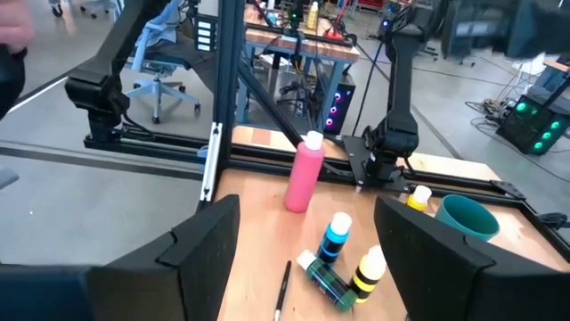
Operator: Looking at the pink bottle, how wide is it (m)? Answer in a sentence.
Robot: I'd put it at 0.05 m.
Operator: Estimate depth: the pink bottle. Give it in m. Answer in a sentence.
Robot: I'd estimate 0.49 m.
Operator: How much distance separates the camera from the white cap @ [341, 223] (m)? Tell me briefly.
Robot: 0.42 m or so.
Operator: Please tell me the depth of the cup @ [461, 213] as seen from the camera. Give it in m. Tell me briefly.
Robot: Looks like 0.49 m.
